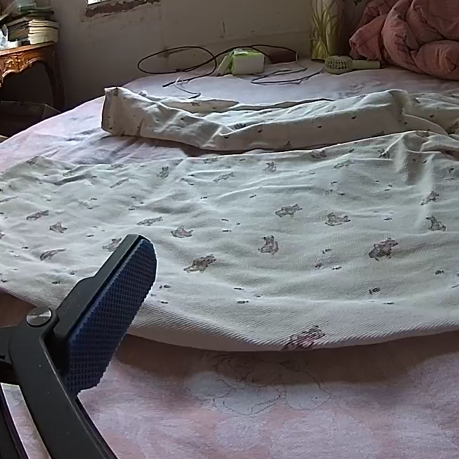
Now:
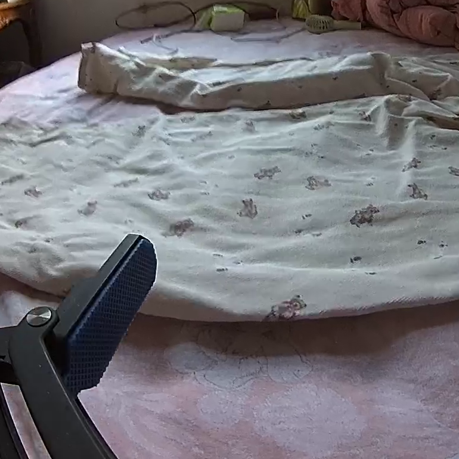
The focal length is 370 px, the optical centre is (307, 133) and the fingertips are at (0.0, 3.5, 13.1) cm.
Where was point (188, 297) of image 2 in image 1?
[208, 327]
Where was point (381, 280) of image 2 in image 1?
[399, 309]
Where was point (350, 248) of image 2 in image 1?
[369, 280]
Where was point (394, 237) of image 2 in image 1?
[412, 268]
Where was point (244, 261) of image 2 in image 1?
[264, 294]
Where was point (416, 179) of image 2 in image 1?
[434, 211]
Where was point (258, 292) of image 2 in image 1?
[277, 323]
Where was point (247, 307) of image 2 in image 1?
[266, 337]
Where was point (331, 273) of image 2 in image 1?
[349, 304]
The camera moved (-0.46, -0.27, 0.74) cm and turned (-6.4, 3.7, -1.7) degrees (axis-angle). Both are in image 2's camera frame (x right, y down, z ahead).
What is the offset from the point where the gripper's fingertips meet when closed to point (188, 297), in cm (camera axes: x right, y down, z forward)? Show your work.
Same point in image 1: (208, 327)
Lens distortion: too large to triangulate
Estimated depth ≈ 15.9 cm
Right of the camera ≈ -5.8 cm
Down from the camera ≈ 7.9 cm
From the fingertips = (right, down, depth) - fingertips = (-5.8, 7.9, 15.9) - (0.0, 3.5, 13.1) = (-5.8, 4.4, 2.8) cm
Would the fingertips close on that exact spot? no
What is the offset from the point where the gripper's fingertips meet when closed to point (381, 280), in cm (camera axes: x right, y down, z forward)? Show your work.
Same point in image 1: (399, 309)
Lens distortion: too large to triangulate
Estimated depth ≈ 17.5 cm
Right of the camera ≈ 3.8 cm
Down from the camera ≈ 7.5 cm
From the fingertips = (right, down, depth) - fingertips = (3.8, 7.5, 17.5) - (0.0, 3.5, 13.1) = (3.8, 4.0, 4.4) cm
Would the fingertips close on that exact spot? no
